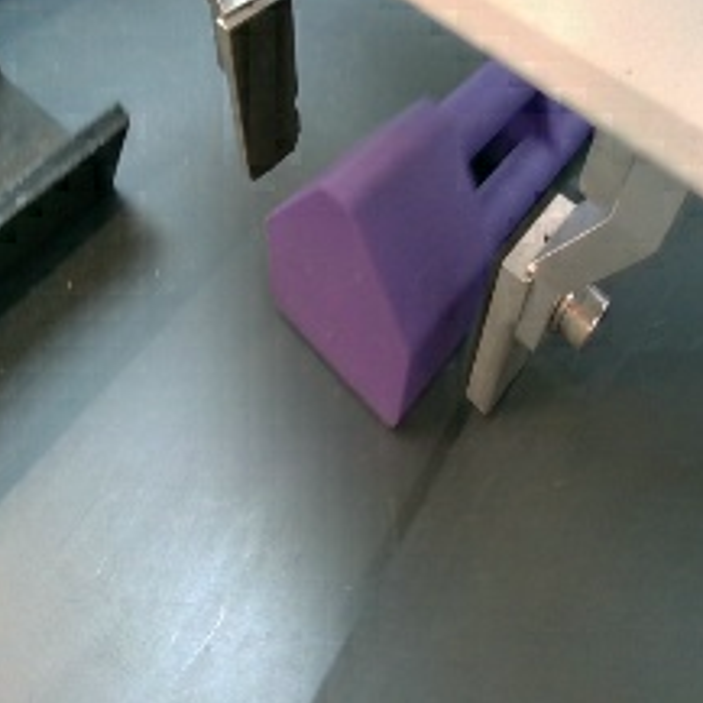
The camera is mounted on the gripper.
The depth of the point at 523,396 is 13 centimeters.
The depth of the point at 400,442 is 15 centimeters.
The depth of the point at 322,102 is 22 centimeters.
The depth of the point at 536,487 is 11 centimeters.
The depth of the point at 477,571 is 10 centimeters.
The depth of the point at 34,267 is 17 centimeters.
